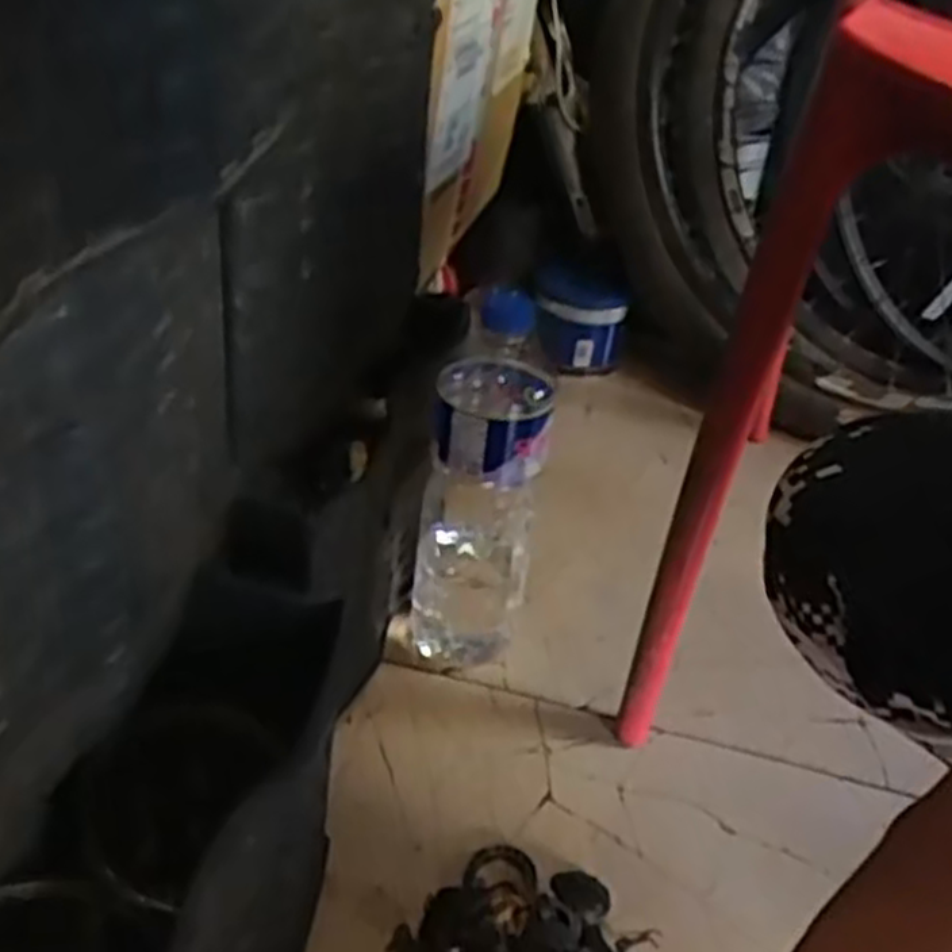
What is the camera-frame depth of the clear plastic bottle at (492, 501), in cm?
72.0
